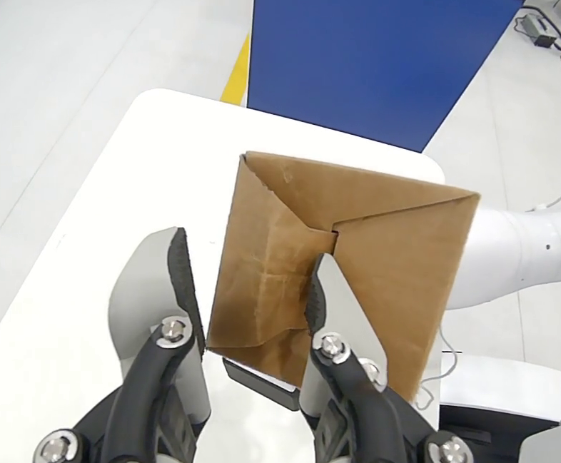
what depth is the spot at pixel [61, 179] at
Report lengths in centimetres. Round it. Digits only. 134
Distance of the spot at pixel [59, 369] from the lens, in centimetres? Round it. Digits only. 39
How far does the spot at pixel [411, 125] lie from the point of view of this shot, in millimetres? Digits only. 1140
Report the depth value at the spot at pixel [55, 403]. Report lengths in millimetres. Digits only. 373
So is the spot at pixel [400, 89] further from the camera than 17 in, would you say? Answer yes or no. yes
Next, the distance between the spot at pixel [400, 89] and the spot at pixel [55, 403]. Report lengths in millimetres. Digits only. 1108
